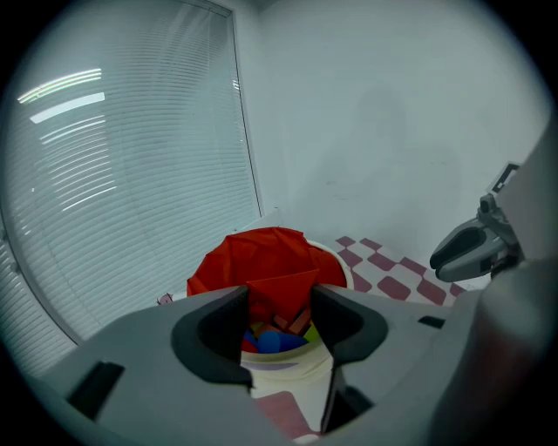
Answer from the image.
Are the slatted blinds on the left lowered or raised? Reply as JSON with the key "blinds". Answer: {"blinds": "lowered"}
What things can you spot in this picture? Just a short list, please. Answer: Red cloth, white bucket, colourful blocks, checkered surface, window blinds, gripper fingers
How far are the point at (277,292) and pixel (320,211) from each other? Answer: They're about 796 millimeters apart.
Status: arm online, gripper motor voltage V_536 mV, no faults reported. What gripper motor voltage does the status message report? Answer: The reported gripper motor voltage is V_536 mV.
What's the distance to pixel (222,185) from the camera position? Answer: Pixel (222,185) sits about 561 millimeters away.
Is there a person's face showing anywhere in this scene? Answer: No, there isn't.
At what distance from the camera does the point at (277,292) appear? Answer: 91 millimeters.
